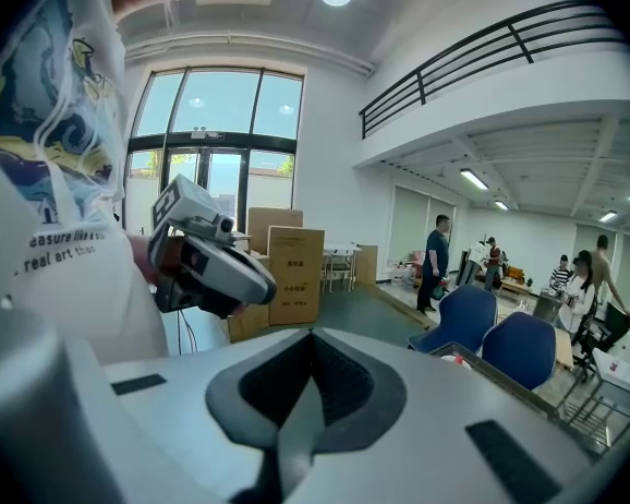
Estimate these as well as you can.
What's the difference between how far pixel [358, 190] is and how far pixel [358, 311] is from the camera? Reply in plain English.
The extra depth of pixel [358, 190] over pixel [358, 311] is 3.6 feet.
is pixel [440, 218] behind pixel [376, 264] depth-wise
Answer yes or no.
No.
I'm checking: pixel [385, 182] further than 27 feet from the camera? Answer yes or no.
No.
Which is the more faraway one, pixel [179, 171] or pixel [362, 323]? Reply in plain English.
Comparing how far pixel [179, 171] and pixel [362, 323] are from the camera, the farther is pixel [179, 171].
